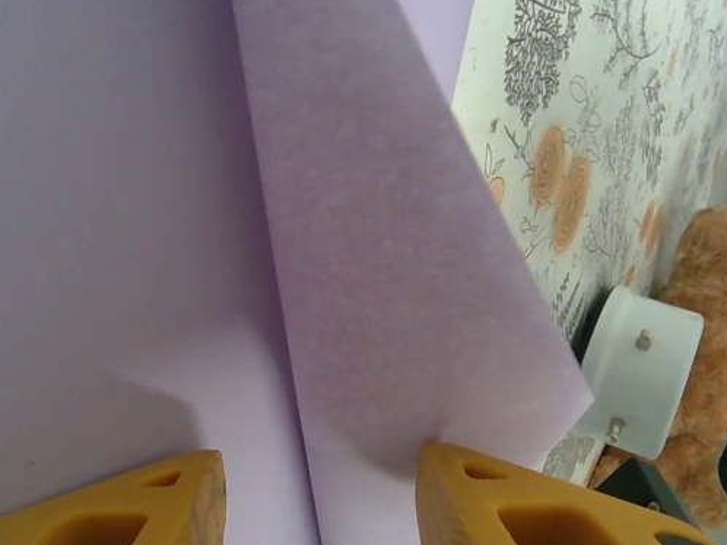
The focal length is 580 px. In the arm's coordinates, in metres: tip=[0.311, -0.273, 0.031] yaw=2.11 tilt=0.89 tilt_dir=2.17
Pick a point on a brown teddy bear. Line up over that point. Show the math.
Brown teddy bear: pixel (726, 278)
Spot straight below the gripper: (236, 426)
Offset right in the picture ≈ 0.379 m
Offset up in the picture ≈ -0.094 m, after correcting for the viewing angle (in raw pixels, the point is above the landing spot)
Picture right, in the arm's axes = (cos(yaw), sin(yaw)) = (cos(2.11), sin(2.11)) = (-0.513, 0.858)
Picture up, in the arm's axes = (-sin(yaw), cos(yaw)) = (-0.858, -0.513)
Move = offset right × picture right + offset up × picture up = 0.379 × (-0.513, 0.858) + (-0.094) × (-0.858, -0.513) = (-0.114, 0.373) m
New position = tip + move = (0.311, -0.273) + (-0.114, 0.373) = (0.197, 0.100) m
Distance to move = √((-0.114)² + 0.373²) = 0.390 m
Lined up to begin with (within 0.02 m)? 0.390 ≥ 0.02, so no
